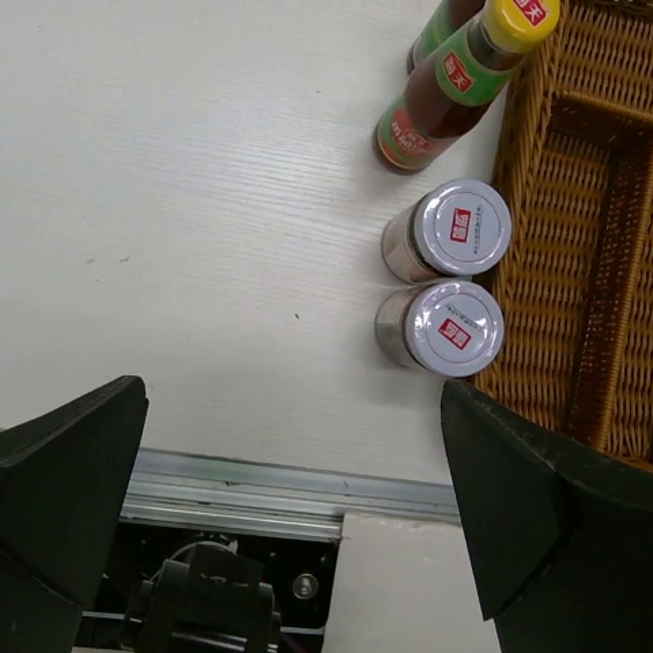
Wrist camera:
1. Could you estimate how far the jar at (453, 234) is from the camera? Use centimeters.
33 centimeters
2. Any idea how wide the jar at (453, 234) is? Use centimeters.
6 centimeters
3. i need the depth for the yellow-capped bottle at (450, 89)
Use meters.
0.29 meters
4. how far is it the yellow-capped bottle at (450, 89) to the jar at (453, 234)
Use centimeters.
8 centimeters
